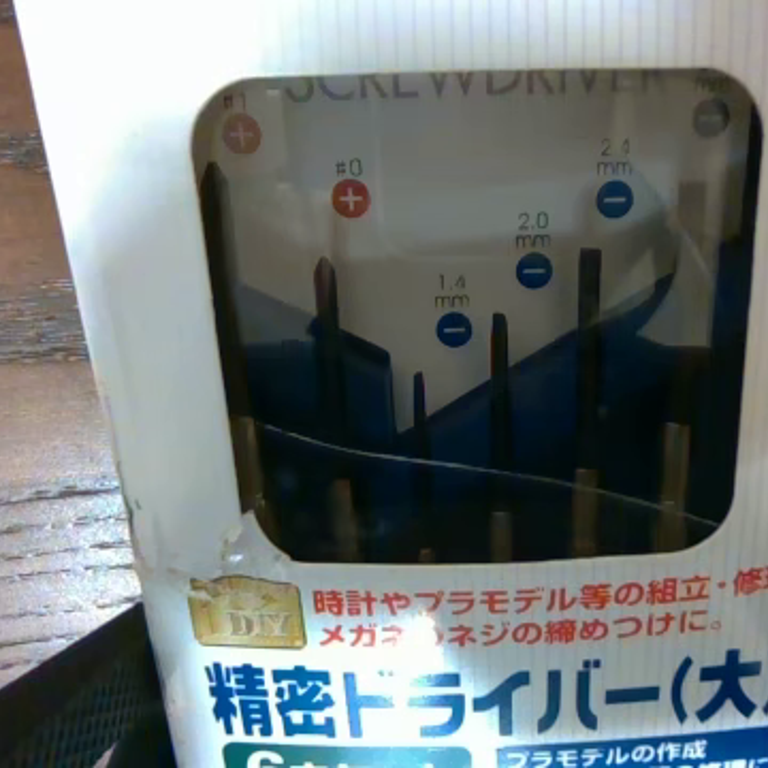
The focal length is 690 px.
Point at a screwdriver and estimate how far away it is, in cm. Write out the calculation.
Position in the image: (214, 193)
Edge pixels: (207, 165), (260, 528)
Span in the image = sqrt((260 - 207)**2 + (528 - 165)**2) = 367 px
Physical span ~ 3.5 cm
Distance from the camera = focal length * physical span / span in the image = 690 * 3.5 / 367 = 6.6 cm
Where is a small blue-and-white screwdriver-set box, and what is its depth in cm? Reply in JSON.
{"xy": [474, 227], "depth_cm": 6.6}
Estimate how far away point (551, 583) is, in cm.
7.1
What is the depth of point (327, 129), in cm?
6.1
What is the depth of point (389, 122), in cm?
6.1
